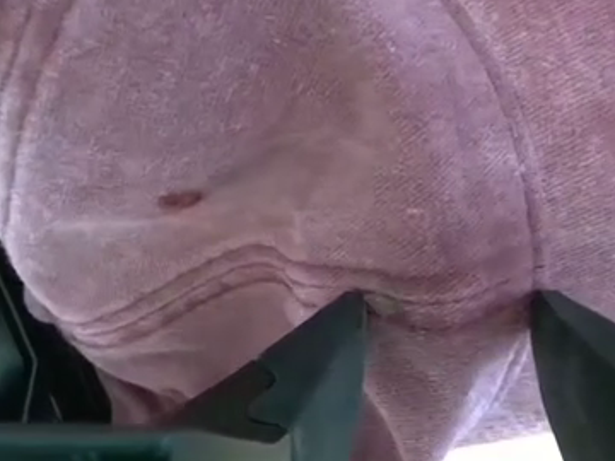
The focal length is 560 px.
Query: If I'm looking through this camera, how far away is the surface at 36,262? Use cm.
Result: 12.8 centimetres
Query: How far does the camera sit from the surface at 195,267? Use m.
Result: 0.119 metres
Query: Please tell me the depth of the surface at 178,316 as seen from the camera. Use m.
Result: 0.125 metres
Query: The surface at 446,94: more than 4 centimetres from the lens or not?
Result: yes
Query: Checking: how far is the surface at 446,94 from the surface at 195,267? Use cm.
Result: 6.2 centimetres
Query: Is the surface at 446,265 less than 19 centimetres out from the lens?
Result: yes
